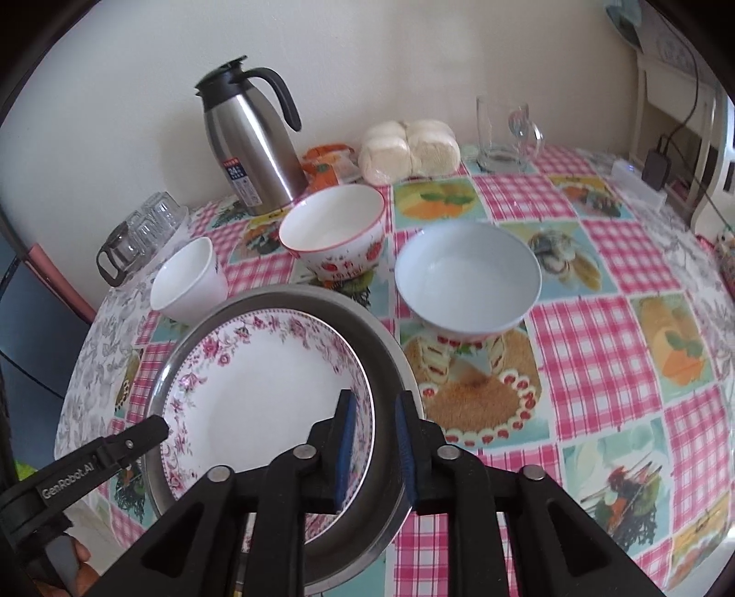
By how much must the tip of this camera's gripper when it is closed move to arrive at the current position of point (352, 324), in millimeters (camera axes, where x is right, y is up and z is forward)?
(-15, 36, 61)

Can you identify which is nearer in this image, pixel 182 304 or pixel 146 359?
pixel 182 304

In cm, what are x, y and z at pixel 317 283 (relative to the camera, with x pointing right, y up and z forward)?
(-6.1, 4.5, 30.5)

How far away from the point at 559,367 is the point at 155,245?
2.328 ft

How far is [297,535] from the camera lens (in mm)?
47

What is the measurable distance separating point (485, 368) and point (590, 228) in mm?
243

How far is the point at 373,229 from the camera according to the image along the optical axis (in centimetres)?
24.2

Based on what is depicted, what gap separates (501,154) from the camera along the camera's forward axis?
13.94 inches

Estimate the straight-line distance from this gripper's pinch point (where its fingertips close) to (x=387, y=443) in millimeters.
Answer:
36

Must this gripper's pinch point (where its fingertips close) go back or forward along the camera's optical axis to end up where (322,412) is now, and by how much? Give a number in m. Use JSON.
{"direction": "forward", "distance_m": 0.057}

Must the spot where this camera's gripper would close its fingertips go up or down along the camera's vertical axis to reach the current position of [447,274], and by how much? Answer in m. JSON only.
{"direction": "up", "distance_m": 0.078}

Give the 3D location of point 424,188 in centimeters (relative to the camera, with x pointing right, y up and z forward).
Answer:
(7.3, 19.0, 35.8)

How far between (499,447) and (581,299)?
0.534 ft

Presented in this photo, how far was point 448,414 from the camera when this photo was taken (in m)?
0.197

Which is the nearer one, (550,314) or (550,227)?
(550,314)

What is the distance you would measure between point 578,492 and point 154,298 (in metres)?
0.479

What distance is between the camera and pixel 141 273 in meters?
0.445

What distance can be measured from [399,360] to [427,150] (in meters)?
0.314

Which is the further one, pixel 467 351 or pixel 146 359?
pixel 146 359

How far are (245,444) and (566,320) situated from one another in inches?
11.31

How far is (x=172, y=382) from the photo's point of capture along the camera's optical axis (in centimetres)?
19.2

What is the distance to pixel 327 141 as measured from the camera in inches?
18.72

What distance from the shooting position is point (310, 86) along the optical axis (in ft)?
1.228

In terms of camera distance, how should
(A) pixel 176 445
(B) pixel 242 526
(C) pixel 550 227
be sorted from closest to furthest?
(B) pixel 242 526 → (A) pixel 176 445 → (C) pixel 550 227

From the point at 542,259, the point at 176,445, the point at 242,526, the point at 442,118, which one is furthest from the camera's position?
the point at 442,118

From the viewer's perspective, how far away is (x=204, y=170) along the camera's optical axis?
50.5 centimetres

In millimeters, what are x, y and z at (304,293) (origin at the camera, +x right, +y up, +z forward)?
(-52, 23, 213)
